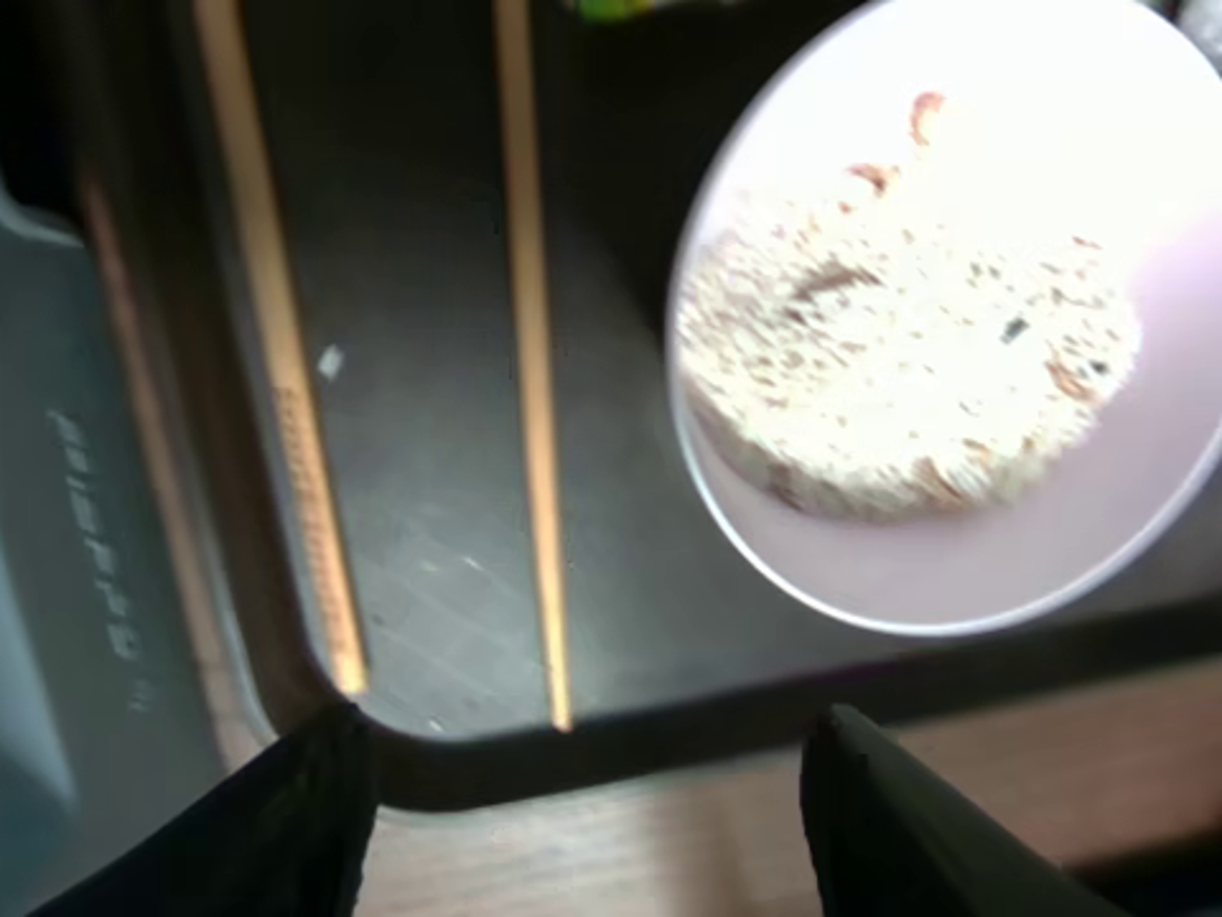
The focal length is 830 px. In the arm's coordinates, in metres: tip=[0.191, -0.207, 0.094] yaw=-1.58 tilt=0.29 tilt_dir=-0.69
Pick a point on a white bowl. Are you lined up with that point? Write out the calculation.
White bowl: at (1118, 497)
Going straight down, the gripper lands at: (496, 503)
Gap right in the picture ≈ 0.130 m
Gap up in the picture ≈ 0.007 m
Picture right, in the arm's axes = (cos(yaw), sin(yaw)) = (cos(-1.58), sin(-1.58)) = (-0.009, -1.000)
Picture up, in the arm's axes = (-sin(yaw), cos(yaw)) = (1.000, -0.009)
Move = gap right × picture right + gap up × picture up = 0.130 × (-0.009, -1.000) + 0.007 × (1.000, -0.009) = (0.006, -0.130) m
Goal = tip + move = (0.191, -0.207) + (0.006, -0.130) = (0.197, -0.337) m
Length of the move = √(0.006² + (-0.130)²) = 0.130 m
Lined up (within 0.02 m)? 0.130 ≥ 0.02, so no
